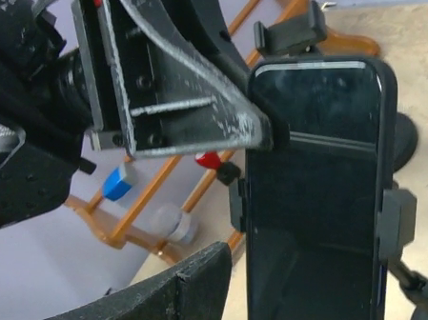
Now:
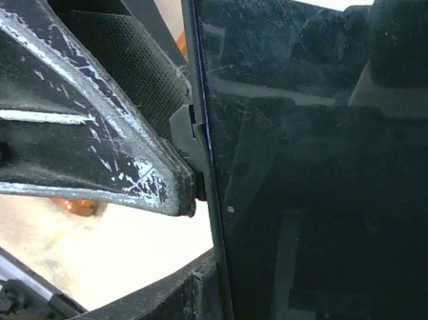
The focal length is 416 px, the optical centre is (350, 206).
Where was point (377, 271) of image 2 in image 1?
[316, 269]
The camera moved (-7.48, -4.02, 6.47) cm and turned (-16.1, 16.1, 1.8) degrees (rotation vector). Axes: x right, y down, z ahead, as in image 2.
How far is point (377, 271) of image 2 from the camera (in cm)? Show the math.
Match in image 1: (316, 269)
Lens distortion: small
With the camera's turn undone = (316, 269) rotated by (16.1, -16.1, -1.8) degrees = (192, 154)
Parallax in x = 192 − 377 = -185 px
Pixels from centre = 192 − 350 = -158 px
Depth = (focal length × move right − pixels from centre × move ahead) ÷ parallax = (416 × (-7.48) − (-158) × 6.47) ÷ (-185) = (-3111.68 − (-1022.26)) ÷ (-185) = -2089.42 ÷ (-185) = 11.3 cm
